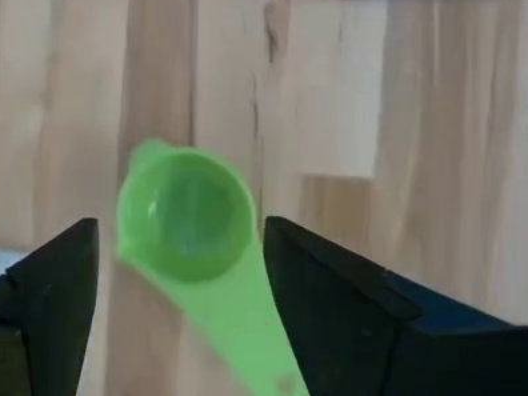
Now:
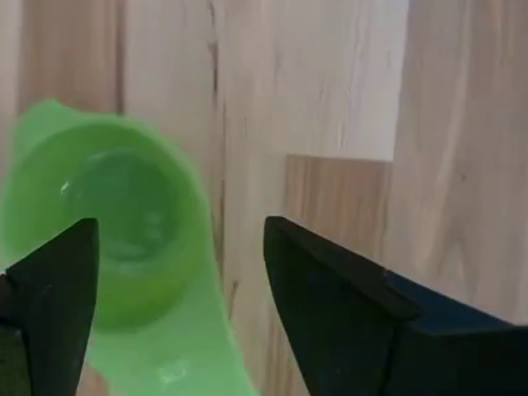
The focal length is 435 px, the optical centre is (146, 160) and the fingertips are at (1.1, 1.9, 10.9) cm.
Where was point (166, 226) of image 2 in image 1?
[222, 221]
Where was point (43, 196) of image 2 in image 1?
[143, 199]
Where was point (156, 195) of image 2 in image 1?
[217, 201]
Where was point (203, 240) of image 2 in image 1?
[248, 230]
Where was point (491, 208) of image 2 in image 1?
[437, 211]
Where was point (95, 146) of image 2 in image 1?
[177, 166]
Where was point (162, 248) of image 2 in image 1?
[220, 235]
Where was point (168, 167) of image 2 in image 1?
[228, 184]
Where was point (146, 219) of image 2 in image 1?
[208, 217]
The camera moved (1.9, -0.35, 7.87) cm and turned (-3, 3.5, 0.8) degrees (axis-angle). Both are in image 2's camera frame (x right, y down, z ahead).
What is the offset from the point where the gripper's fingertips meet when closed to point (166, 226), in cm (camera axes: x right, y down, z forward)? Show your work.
Same point in image 1: (222, 221)
Lens distortion: small
Corrected for the turn = (222, 221) rotated by (3, -3.5, -0.8) degrees = (195, 197)
Parallax in x = 195 - 166 = 29 px
Pixels from centre = 195 - 146 = 49 px
Depth = (focal length * move right - pixels from centre * move ahead) / parallax = (435 * 1.9 - 49 * 7.87) / 29 = (826.5 - 385.63) / 29 = 440.87 / 29 = 15.2 cm
Right of the camera = (x - centre x) * depth / focal length = (166 - 146) * 15.2 / 435 = 0.7 cm
Down from the camera = (y - centre y) * depth / focal length = (226 - 160) * 15.2 / 435 = 2.3 cm
Offset = (right, down, depth) - fingertips = (0.7, 2.3, 15.2) - (1.1, 1.9, 10.9) = (-0.4, 0.4, 4.3) cm
Is that point where the fingertips would close? no
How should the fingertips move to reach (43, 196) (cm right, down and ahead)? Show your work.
Same point in image 1: (143, 199)
Lens distortion: small
Corrected for the turn = (143, 199) rotated by (3, -3.5, -0.8) degrees = (117, 176)
Parallax in x = 117 - 43 = 74 px
Pixels from centre = 117 - 146 = -29 px
Depth = (focal length * move right - pixels from centre * move ahead) / parallax = (435 * 1.9 - (-29) * 7.87) / 74 = (826.5 - (-228.23)) / 74 = 1054.73 / 74 = 14.3 cm
Right of the camera = (x - centre x) * depth / focal length = (43 - 146) * 14.3 / 435 = -3.4 cm
Down from the camera = (y - centre y) * depth / focal length = (196 - 160) * 14.3 / 435 = 1.2 cm
Offset = (right, down, depth) - fingertips = (-3.4, 1.2, 14.3) - (1.1, 1.9, 10.9) = (-4.5, -0.7, 3.4) cm
Is that point where the fingertips would close? no
